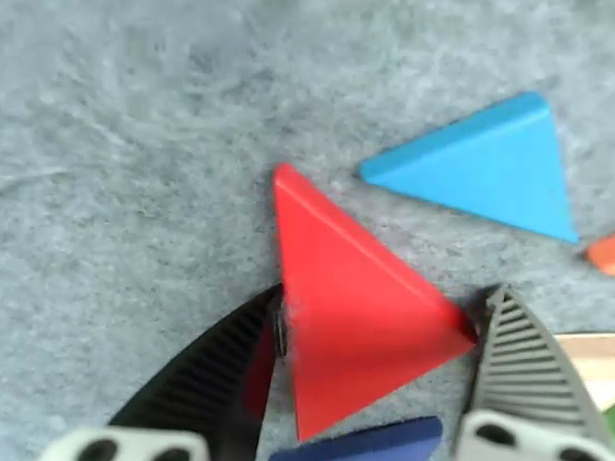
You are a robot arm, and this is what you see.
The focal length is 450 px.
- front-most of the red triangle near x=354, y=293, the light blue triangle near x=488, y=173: light blue triangle
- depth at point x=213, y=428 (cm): 8
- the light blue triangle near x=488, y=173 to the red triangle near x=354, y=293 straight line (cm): 4
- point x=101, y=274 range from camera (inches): 5
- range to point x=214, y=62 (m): 0.08
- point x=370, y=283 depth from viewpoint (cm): 10
